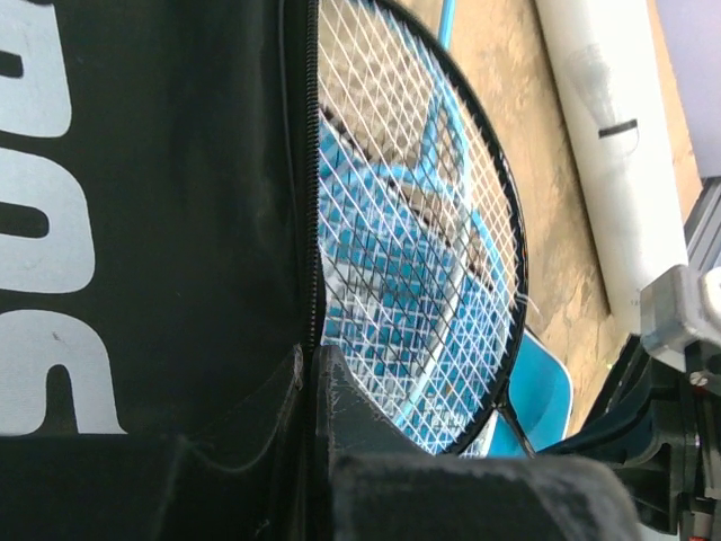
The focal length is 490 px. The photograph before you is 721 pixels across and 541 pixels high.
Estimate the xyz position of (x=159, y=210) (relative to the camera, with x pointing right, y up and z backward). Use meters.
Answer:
(-0.078, 0.023, -0.184)

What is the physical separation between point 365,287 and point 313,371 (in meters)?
0.137

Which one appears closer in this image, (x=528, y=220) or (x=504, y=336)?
(x=504, y=336)

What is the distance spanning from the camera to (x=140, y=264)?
0.595 ft

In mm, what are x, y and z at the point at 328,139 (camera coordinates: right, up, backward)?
(-16, 65, -240)

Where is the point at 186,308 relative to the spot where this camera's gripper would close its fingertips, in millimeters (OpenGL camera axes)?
(-57, 11, -43)

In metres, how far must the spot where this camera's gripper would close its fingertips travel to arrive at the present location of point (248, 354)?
0.066

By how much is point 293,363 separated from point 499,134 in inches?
10.70

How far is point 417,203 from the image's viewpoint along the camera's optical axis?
0.276 meters

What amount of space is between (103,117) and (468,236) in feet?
0.675

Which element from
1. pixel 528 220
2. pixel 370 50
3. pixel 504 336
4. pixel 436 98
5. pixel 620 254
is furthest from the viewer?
pixel 620 254

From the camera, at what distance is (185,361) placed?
0.191m

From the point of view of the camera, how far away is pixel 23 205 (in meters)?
0.159

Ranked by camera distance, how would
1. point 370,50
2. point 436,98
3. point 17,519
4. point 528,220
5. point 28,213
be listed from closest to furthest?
point 17,519 < point 28,213 < point 370,50 < point 436,98 < point 528,220

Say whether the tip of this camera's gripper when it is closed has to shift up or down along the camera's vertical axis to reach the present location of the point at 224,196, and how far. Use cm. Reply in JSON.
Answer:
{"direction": "up", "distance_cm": 5.6}

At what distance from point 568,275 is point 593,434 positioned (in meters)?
0.157

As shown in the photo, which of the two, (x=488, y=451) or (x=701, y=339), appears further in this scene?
(x=488, y=451)

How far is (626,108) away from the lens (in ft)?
1.156

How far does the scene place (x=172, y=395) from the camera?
0.618 feet

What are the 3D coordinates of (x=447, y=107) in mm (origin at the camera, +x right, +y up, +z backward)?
(50, 94, -282)

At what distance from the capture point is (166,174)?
0.184 metres

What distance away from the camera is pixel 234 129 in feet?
0.639

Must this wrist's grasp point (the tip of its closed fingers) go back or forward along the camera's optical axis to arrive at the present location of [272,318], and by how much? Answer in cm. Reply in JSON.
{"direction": "forward", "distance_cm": 5.8}

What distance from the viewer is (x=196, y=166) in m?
0.190

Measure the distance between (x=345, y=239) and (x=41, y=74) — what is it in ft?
0.470

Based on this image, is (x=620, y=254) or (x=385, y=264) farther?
(x=620, y=254)

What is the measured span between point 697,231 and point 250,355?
23.42 inches
